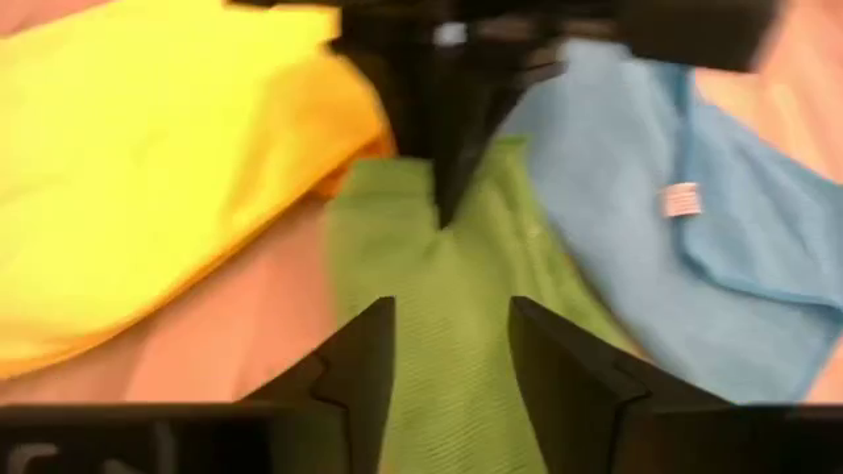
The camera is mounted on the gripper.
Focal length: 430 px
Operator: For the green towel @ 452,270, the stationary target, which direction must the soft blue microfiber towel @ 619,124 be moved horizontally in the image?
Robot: left
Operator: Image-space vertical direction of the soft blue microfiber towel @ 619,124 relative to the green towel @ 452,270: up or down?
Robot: up
